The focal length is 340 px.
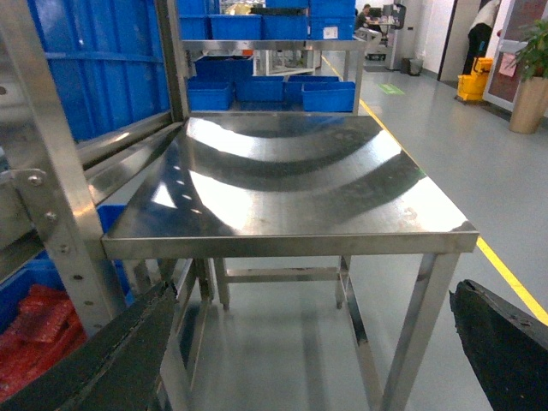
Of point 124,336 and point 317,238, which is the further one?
point 317,238

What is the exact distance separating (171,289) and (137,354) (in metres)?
0.02

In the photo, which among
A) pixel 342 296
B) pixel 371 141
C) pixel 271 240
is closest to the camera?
pixel 271 240

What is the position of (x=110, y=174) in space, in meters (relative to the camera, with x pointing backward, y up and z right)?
(-0.538, 0.061, -0.268)

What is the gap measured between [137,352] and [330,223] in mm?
452

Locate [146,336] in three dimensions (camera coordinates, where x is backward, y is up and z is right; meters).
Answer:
(-0.081, -0.029, -0.032)

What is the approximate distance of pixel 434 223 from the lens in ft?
1.67

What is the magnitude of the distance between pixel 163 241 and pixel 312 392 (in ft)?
2.84

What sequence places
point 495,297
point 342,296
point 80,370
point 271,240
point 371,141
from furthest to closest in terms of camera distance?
1. point 342,296
2. point 371,141
3. point 271,240
4. point 495,297
5. point 80,370

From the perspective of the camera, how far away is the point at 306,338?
128.3 centimetres

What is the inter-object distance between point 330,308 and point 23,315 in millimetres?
1017

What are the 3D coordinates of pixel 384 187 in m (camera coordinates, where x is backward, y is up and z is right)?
(-0.614, 0.044, 0.184)

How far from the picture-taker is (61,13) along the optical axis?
0.62m

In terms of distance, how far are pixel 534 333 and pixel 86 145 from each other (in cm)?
62.1

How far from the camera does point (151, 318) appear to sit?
3.25 inches

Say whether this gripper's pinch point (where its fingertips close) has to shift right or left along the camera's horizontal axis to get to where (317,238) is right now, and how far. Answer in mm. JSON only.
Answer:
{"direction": "right", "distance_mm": 43}

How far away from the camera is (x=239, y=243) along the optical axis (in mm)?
489

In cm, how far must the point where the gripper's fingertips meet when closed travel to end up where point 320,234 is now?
39.2

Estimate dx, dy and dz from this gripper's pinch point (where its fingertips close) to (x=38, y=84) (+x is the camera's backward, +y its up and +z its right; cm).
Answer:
(-24.4, 15.3, -25.3)

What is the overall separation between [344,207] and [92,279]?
383 millimetres

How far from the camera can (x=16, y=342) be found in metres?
0.79

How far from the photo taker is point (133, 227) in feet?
1.65

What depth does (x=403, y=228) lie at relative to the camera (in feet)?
1.64

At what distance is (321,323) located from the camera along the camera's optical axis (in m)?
1.35

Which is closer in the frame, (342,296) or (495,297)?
(495,297)

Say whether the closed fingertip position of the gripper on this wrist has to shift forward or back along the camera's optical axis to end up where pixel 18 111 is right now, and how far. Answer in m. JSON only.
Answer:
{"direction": "forward", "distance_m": 0.236}

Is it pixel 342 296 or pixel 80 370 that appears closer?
pixel 80 370
